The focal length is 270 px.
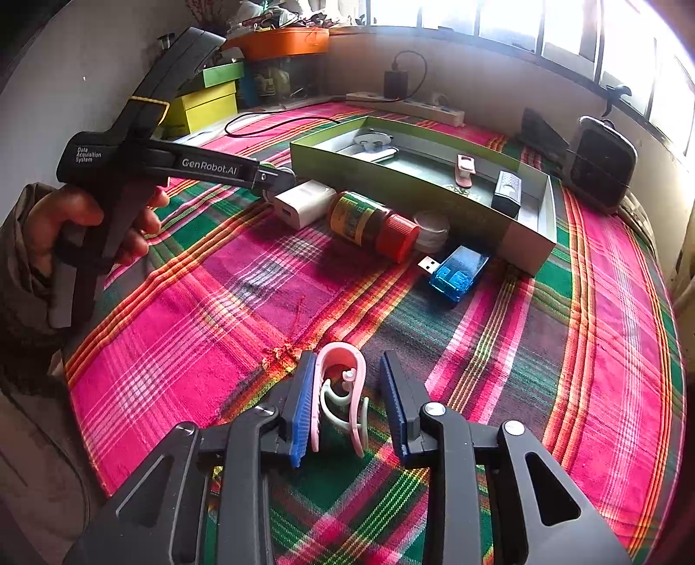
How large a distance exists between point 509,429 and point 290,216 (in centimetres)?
18.5

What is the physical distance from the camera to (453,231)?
188 millimetres

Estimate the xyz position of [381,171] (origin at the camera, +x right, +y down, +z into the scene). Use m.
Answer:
(0.027, -0.092, 0.190)

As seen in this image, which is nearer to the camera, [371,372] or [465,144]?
[371,372]

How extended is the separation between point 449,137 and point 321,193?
18.7 centimetres

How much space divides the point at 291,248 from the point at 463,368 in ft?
0.439

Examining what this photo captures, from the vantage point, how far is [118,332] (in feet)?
0.445

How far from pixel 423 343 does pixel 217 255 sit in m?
0.153

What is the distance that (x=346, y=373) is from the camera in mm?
115

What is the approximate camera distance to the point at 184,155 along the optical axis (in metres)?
0.108

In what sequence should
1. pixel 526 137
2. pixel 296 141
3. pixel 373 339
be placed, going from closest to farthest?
1. pixel 373 339
2. pixel 296 141
3. pixel 526 137

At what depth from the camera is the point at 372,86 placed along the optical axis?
53.7cm

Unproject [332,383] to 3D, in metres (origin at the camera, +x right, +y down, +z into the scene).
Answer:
(-0.006, 0.042, 0.118)

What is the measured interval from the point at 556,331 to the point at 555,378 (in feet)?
0.116

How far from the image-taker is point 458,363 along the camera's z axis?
0.418 ft

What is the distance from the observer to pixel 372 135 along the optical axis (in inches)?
10.40

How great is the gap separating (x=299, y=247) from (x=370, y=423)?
12.4 centimetres

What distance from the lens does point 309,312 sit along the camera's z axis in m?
0.149

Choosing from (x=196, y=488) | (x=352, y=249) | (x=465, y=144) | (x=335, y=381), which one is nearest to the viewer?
(x=196, y=488)

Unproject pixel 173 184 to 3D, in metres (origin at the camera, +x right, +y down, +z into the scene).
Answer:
(-0.222, -0.138, 0.272)

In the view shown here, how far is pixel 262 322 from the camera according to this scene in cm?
14.5

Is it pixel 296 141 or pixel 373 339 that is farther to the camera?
pixel 296 141

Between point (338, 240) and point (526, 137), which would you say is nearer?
point (338, 240)
